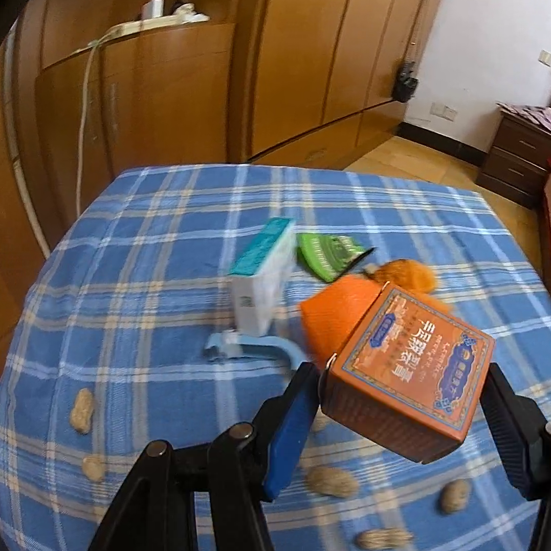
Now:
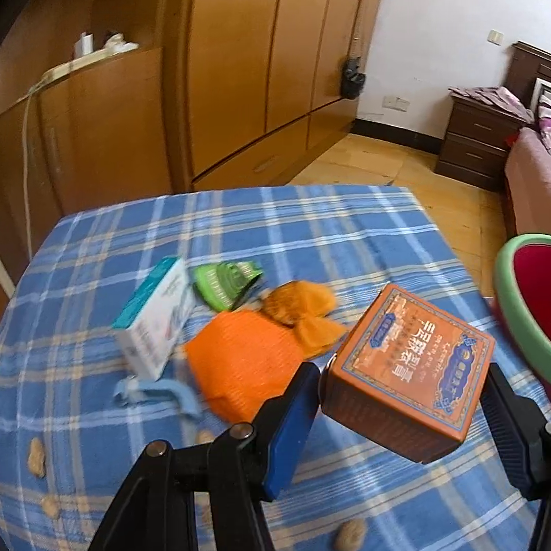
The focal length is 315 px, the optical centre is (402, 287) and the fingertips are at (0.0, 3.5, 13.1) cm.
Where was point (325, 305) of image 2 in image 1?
[430, 284]
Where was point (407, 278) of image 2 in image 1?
[491, 272]
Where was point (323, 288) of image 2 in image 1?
[428, 269]
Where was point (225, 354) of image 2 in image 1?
[351, 315]
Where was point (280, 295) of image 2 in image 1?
[391, 269]
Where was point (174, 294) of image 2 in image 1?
[284, 254]
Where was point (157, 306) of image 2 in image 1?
[274, 261]
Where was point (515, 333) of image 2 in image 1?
out of view
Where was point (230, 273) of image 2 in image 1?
[332, 245]
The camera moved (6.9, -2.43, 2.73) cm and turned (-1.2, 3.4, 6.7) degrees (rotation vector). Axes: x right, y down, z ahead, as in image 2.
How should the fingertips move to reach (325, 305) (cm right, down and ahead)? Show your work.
In image 1: (430, 284)
Lens distortion: small
Without the rotation = (430, 284) rotated by (1.2, -3.4, -6.7) degrees = (410, 275)
Parallax in x = 410 − 325 = 85 px
Pixels from centre = 410 − 402 = 8 px
Depth = (focal length × move right − pixels from centre × move ahead) ÷ parallax = (315 × 6.9 − 8 × 2.73) ÷ 85 = (2173.5 − 21.84) ÷ 85 = 2151.66 ÷ 85 = 25.3 cm
Right of the camera = (x − centre x) × depth ÷ focal length = (325 − 402) × 25.3 ÷ 315 = -6.2 cm
Down from the camera = (y − centre y) × depth ÷ focal length = (305 − 287) × 25.3 ÷ 315 = 1.4 cm
From the fingertips = (right, down, depth) − fingertips = (-6.2, 1.4, 25.3) − (0.0, 3.5, 13.1) = (-6.2, -2.1, 12.2) cm
Between the fingers? no
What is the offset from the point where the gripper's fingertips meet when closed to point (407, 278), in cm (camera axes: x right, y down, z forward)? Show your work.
In image 1: (491, 272)
Lens distortion: small
Without the rotation = (491, 272) rotated by (1.2, -3.4, -6.7) degrees = (469, 257)
Parallax in x = 469 − 407 = 62 px
Pixels from centre = 469 − 402 = 67 px
Depth = (focal length × move right − pixels from centre × move ahead) ÷ parallax = (315 × 6.9 − 67 × 2.73) ÷ 62 = (2173.5 − 182.91) ÷ 62 = 1990.59 ÷ 62 = 32.1 cm
Right of the camera = (x − centre x) × depth ÷ focal length = (407 − 402) × 32.1 ÷ 315 = 0.5 cm
Down from the camera = (y − centre y) × depth ÷ focal length = (278 − 287) × 32.1 ÷ 315 = -0.9 cm
From the fingertips = (right, down, depth) − fingertips = (0.5, -0.9, 32.1) − (0.0, 3.5, 13.1) = (0.5, -4.4, 19.0) cm
Between the fingers? no
